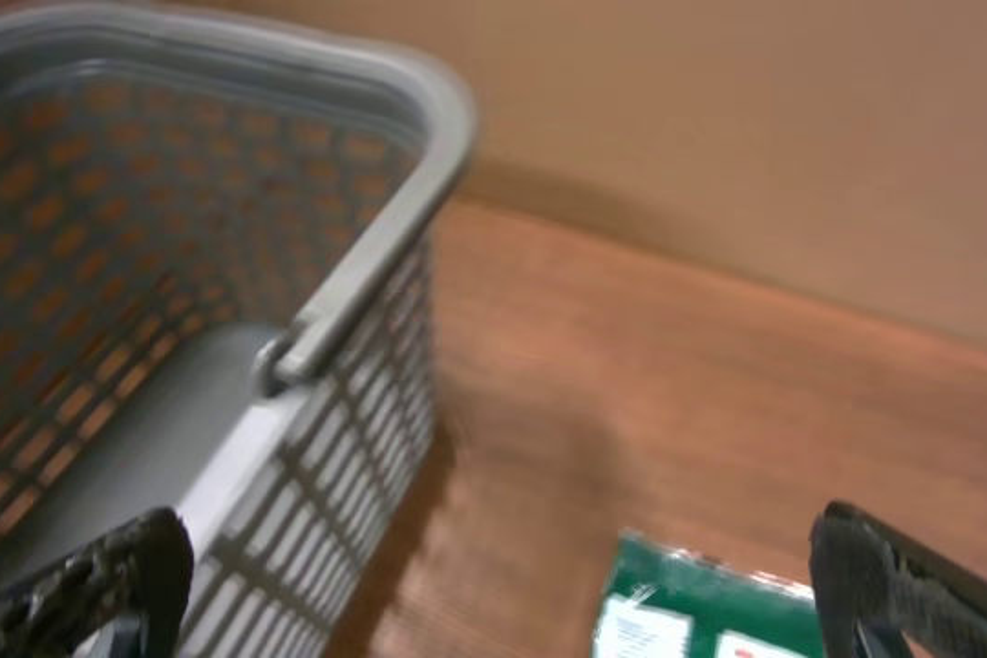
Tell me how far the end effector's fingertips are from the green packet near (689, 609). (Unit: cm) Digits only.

34.0

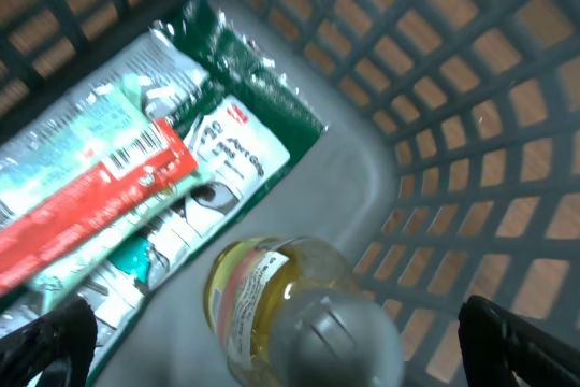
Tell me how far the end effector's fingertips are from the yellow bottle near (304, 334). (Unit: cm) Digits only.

1.3

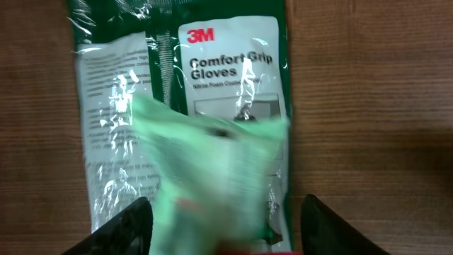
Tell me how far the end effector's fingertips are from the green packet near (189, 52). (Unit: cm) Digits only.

10.0

